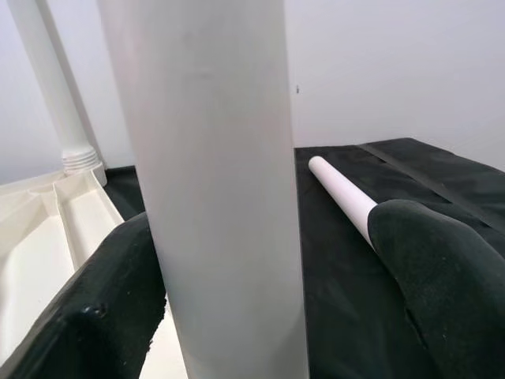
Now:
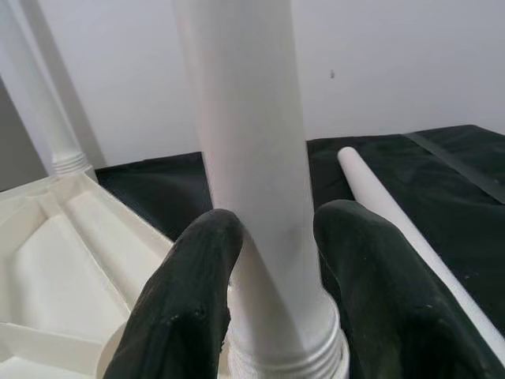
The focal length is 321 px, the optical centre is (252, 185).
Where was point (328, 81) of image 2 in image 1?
[294, 96]
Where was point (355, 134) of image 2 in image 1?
[318, 144]
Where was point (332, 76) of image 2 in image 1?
[297, 92]
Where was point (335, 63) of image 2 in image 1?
[300, 80]
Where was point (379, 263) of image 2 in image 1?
on the gripper
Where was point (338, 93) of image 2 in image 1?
[303, 107]
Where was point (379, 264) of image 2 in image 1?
on the gripper
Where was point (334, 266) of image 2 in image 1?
on the gripper
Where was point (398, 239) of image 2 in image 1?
on the gripper
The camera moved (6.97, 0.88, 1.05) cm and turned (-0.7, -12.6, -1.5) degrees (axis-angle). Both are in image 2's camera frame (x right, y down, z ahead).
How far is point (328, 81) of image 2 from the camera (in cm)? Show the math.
In image 1: (294, 96)
Lens distortion: small
Corrected for the turn = (294, 96) rotated by (0.7, 12.6, 1.5) degrees = (372, 89)
Parallax in x = 372 − 328 = 44 px
Pixels from centre = 372 − 252 = 120 px
Depth = (focal length × move right − pixels from centre × move ahead) ÷ parallax = (321 × 6.97 − 120 × 1.05) ÷ 44 = (2237.37 − 126) ÷ 44 = 2111.37 ÷ 44 = 48.0 cm
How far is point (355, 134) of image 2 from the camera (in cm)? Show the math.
In image 1: (318, 144)
Lens distortion: small
Corrected for the turn = (318, 144) rotated by (0.7, 12.6, 1.5) degrees = (398, 140)
Parallax in x = 398 − 355 = 43 px
Pixels from centre = 398 − 252 = 146 px
Depth = (focal length × move right − pixels from centre × move ahead) ÷ parallax = (321 × 6.97 − 146 × 1.05) ÷ 43 = (2237.37 − 153.3) ÷ 43 = 2084.07 ÷ 43 = 48.5 cm
